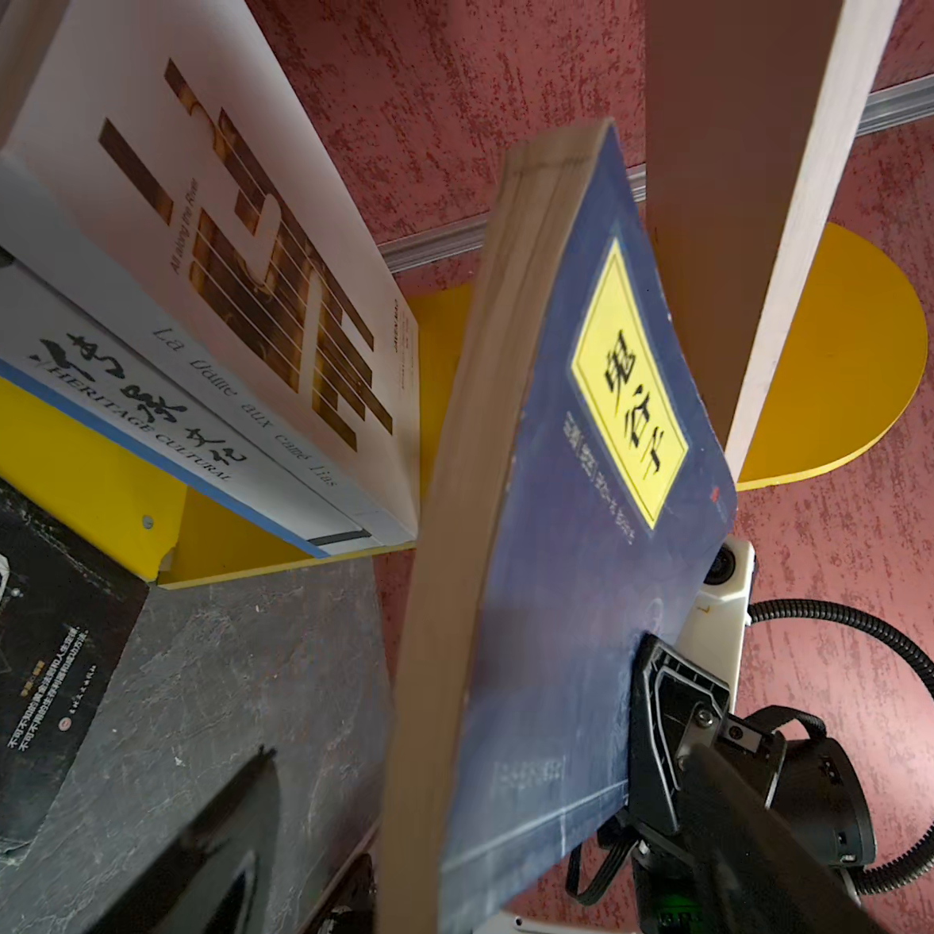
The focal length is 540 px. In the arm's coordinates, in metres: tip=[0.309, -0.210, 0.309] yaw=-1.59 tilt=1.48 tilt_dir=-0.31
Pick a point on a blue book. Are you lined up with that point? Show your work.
Blue book: pixel (578, 513)
Going straight down, the gripper lands at: (66, 831)
Gap right in the picture ≈ -0.008 m, after correcting for the viewing angle (in raw pixels, the point is right of the landing spot)
Gap up in the picture ≈ 0.046 m
Picture right, in the arm's axes = (cos(yaw), sin(yaw)) = (cos(-1.59), sin(-1.59)) = (-0.019, -1.000)
Picture up, in the arm's axes = (-sin(yaw), cos(yaw)) = (1.000, -0.019)
Move = gap right · picture right + gap up · picture up = -0.008 · (-0.019, -1.000) + 0.046 · (1.000, -0.019) = (0.046, 0.007) m
Target = tip + move = (0.309, -0.210) + (0.046, 0.007) = (0.355, -0.203) m
Length of the move = √(0.046² + 0.007²) = 0.047 m
Lined up (within 0.02 m)? 0.047 ≥ 0.02, so no
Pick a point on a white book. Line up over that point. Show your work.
White book: pixel (129, 153)
Going straight down, the gripper lands at: (66, 831)
Gap right in the picture ≈ -0.082 m, after correcting for the viewing angle (in raw pixels, the point is right of the landing spot)
Gap up in the picture ≈ 0.146 m
Picture right, in the arm's axes = (cos(yaw), sin(yaw)) = (cos(-1.59), sin(-1.59)) = (-0.019, -1.000)
Picture up, in the arm's axes = (-sin(yaw), cos(yaw)) = (1.000, -0.019)
Move = gap right · picture right + gap up · picture up = -0.082 · (-0.019, -1.000) + 0.146 · (1.000, -0.019) = (0.148, 0.079) m
Target = tip + move = (0.309, -0.210) + (0.148, 0.079) = (0.457, -0.131) m
Length of the move = √(0.148² + 0.079²) = 0.168 m
Lined up already (within 0.02 m)? 0.168 ≥ 0.02, so no
